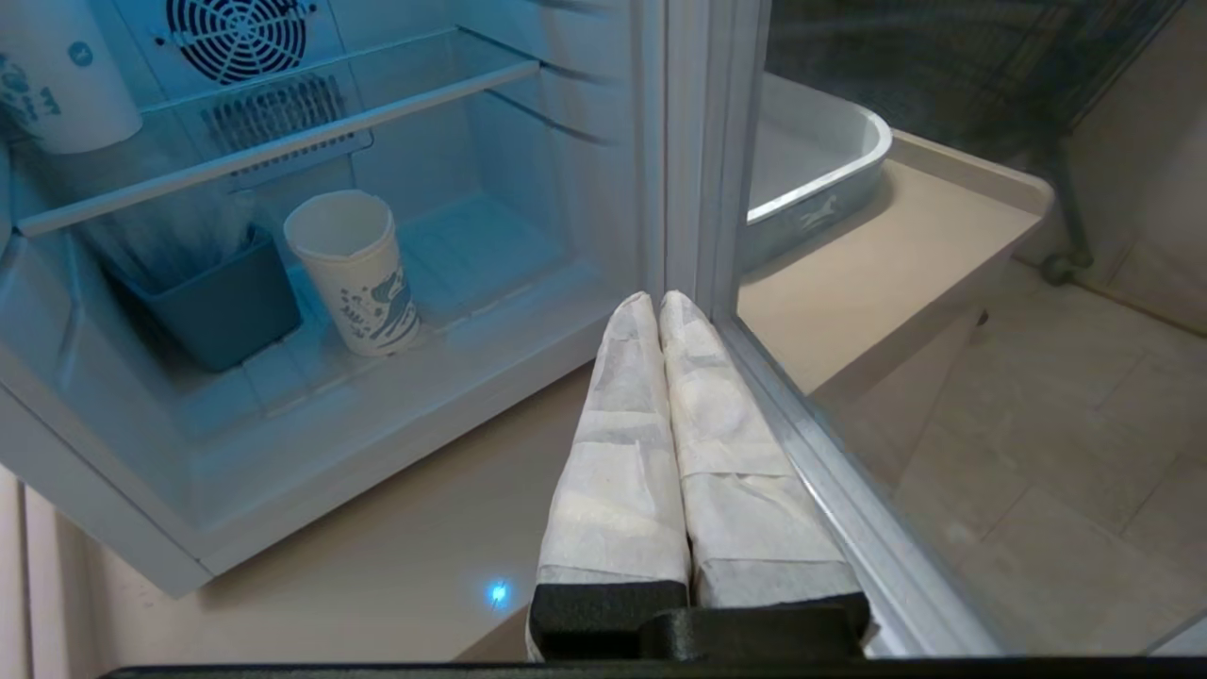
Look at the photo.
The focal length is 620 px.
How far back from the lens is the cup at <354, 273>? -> 14.9 in
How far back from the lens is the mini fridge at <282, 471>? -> 15.0 in
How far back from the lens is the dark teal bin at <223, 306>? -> 16.5 in
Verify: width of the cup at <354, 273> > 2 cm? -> Yes
